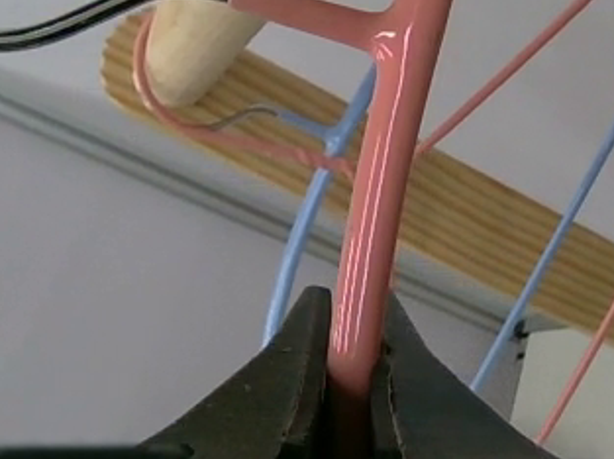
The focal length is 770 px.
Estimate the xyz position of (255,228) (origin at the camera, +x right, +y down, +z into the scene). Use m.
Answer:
(-0.062, -0.002, 0.971)

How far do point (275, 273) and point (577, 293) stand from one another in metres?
0.637

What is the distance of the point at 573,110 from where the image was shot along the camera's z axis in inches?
21.76

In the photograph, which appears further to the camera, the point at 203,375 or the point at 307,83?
the point at 203,375

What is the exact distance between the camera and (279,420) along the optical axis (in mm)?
84

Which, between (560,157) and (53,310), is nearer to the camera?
(560,157)

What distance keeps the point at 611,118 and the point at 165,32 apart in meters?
0.414

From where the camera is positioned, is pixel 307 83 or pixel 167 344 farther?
pixel 167 344

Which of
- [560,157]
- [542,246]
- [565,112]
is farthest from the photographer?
[560,157]

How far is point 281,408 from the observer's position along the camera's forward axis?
0.088 m

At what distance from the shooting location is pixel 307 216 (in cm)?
31.2

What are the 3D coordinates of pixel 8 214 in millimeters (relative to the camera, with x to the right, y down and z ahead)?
(-331, -17, 883)

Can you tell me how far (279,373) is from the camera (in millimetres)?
99

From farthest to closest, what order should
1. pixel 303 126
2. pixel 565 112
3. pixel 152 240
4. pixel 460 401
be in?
1. pixel 152 240
2. pixel 565 112
3. pixel 303 126
4. pixel 460 401

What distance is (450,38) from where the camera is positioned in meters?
0.524

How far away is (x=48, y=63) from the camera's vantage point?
2.552 ft

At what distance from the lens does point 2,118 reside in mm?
895

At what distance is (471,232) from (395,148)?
0.261 metres

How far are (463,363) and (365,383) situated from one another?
986 mm

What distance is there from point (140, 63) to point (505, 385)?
86.2 centimetres

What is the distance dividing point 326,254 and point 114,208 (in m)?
0.266

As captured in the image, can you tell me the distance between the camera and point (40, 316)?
0.877 meters

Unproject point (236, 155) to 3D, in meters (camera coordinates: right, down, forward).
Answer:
(-0.029, -0.031, 0.320)
